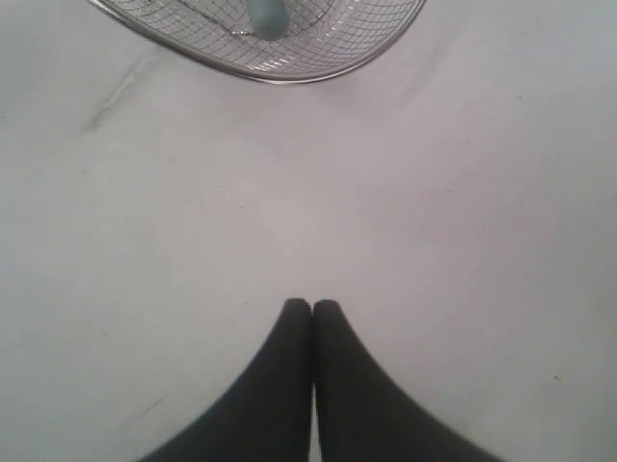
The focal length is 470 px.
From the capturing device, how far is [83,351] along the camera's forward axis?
1.009 feet

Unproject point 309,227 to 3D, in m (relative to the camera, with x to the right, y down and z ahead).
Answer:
(0.002, 0.012, 0.335)

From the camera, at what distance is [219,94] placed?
32.4cm

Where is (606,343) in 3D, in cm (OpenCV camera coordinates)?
(23.5, 10.4, 37.6)

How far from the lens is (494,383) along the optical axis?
0.36 metres

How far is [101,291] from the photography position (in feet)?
1.02

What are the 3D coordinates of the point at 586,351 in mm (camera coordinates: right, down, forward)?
(217, 110, 373)

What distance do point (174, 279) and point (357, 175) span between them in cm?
14.6

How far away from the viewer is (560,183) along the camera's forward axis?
0.37 m

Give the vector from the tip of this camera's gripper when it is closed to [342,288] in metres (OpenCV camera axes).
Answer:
(0.024, 0.021, 0.219)

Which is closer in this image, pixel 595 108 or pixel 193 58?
pixel 193 58

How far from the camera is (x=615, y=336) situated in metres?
0.38

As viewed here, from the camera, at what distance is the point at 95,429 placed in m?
0.31

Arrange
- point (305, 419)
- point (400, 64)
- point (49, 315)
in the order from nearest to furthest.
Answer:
point (305, 419)
point (49, 315)
point (400, 64)

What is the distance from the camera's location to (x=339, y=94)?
1.111 feet

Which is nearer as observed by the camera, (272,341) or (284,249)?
(272,341)

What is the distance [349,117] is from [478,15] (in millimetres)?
126

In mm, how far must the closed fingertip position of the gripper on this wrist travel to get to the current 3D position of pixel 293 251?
213

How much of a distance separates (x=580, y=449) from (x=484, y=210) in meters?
0.20

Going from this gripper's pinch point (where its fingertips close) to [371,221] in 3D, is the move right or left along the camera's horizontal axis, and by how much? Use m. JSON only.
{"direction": "right", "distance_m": 0.045}

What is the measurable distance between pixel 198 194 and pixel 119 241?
5.9cm

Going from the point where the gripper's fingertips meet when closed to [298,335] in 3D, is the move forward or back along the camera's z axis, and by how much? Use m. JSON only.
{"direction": "back", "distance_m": 0.023}

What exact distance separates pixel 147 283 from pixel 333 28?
0.709ft

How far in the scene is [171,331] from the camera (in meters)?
0.32

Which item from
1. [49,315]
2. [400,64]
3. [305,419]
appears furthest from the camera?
[400,64]

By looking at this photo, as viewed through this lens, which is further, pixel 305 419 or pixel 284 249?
pixel 284 249

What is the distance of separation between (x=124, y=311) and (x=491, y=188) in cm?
27.4
